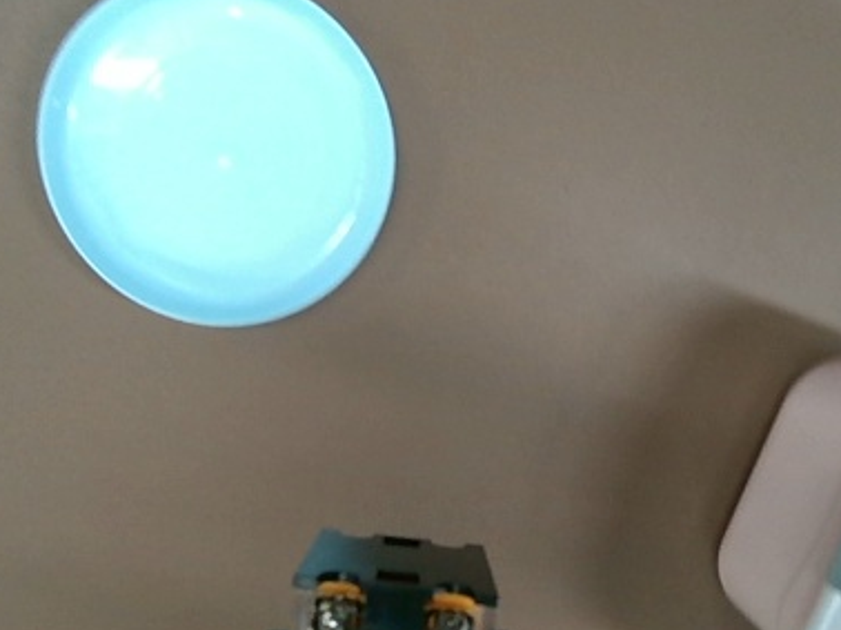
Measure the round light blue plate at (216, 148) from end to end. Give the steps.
True size ≈ 18.7 cm
Opposite edges: (86, 16), (345, 275)
Apparent size = √((345 − 86)² + (275 − 16)²) = 366 px
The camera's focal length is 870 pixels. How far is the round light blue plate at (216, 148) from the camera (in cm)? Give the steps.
Depth = focal length × true size ÷ apparent size = 870 × 18.7 ÷ 366 = 44.5 cm
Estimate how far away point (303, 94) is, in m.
0.471
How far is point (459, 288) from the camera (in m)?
0.531
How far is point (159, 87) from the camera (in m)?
0.455
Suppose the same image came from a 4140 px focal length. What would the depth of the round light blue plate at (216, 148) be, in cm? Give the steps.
Depth = focal length × true size ÷ apparent size = 4140 × 18.7 ÷ 366 = 211.5 cm
